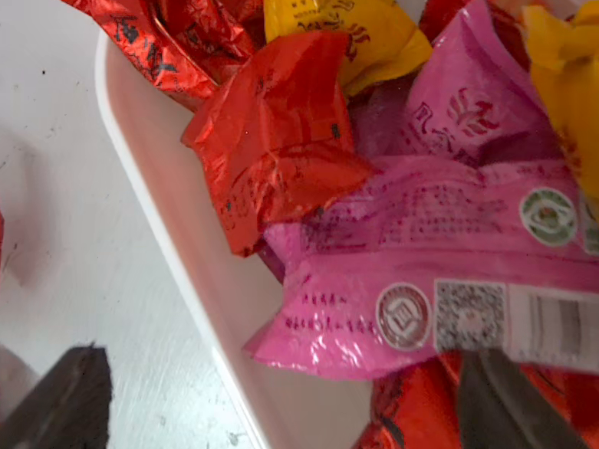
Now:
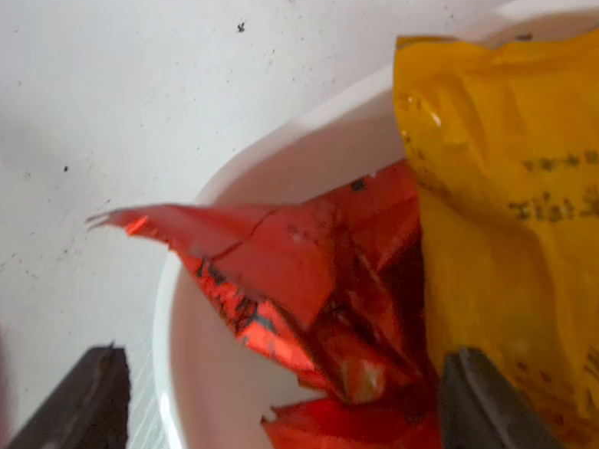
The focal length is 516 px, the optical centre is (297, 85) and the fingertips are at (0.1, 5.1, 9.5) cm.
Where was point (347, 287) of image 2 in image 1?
[217, 31]
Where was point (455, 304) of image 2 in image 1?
[273, 11]
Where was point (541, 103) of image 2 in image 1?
out of view
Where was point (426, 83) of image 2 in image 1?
out of view
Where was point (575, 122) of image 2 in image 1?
out of view
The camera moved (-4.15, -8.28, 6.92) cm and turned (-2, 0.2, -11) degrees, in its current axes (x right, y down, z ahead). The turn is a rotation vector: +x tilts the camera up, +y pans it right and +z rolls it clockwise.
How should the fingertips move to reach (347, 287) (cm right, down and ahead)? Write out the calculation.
Same point in image 1: (217, 31)
Lens distortion: small
Without the rotation = (217, 31) rotated by (2, -0.2, 11) degrees = (228, -2)
Disparity in y = -2 - 287 = -289 px
Pixels from centre = -2 - 85 = -87 px
Depth = (focal length × move down - pixels from centre × move ahead) / disparity = (516 × (-8.28) - (-87) × 6.92) / (-289) = (-4272.48 - (-602.04)) / (-289) = -3670.44 / (-289) = 12.7 cm
Right of the camera ≈ 1.2 cm
Down from the camera ≈ 4.6 cm
Offset = (right, down, depth) - fingertips = (1.2, 4.6, 12.7) - (0.1, 5.1, 9.5) = (1.1, -0.5, 3.2) cm
Between the fingers? no
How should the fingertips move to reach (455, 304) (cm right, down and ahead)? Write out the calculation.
Same point in image 1: (273, 11)
Lens distortion: small
Without the rotation = (273, 11) rotated by (2, -0.2, 11) degrees = (287, -11)
Disparity in y = -11 - 304 = -315 px
Pixels from centre = -11 - 85 = -96 px
Depth = (focal length × move down - pixels from centre × move ahead) / disparity = (516 × (-8.28) - (-96) × 6.92) / (-315) = (-4272.48 - (-664.32)) / (-315) = -3608.16 / (-315) = 11.5 cm
Right of the camera ≈ 3.5 cm
Down from the camera ≈ 4.6 cm
Offset = (right, down, depth) - fingertips = (3.5, 4.6, 11.5) - (0.1, 5.1, 9.5) = (3.4, -0.5, 2.0) cm
Between the fingers? no
